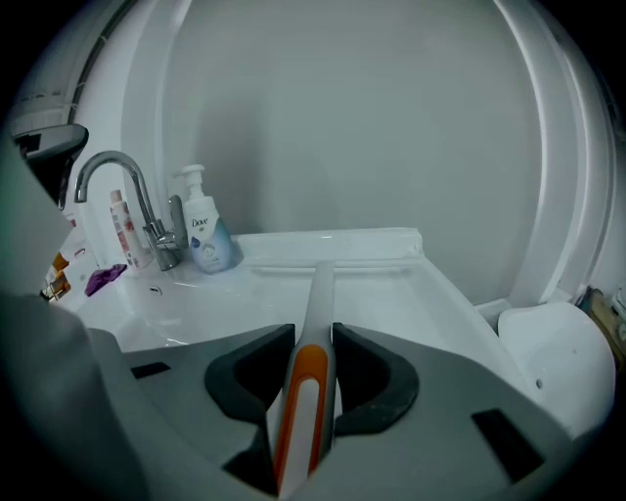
Input: Compute the depth of point 336,192 in camera coordinates.
Output: Somewhere near 32.1 cm.
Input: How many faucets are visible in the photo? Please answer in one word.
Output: One
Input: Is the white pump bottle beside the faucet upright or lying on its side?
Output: The bottle is standing upright.
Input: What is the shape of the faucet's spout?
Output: Curved, like an arch
Input: Distance of the soap dispenser at pixel 203,235 relative to point 412,153?
Output: It comes to 43.3 cm.
Input: How far off is point 443,170 from whoever took this picture?
Output: 26.2 cm or so.
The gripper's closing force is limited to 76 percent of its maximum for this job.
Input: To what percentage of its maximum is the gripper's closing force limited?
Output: 76 percent
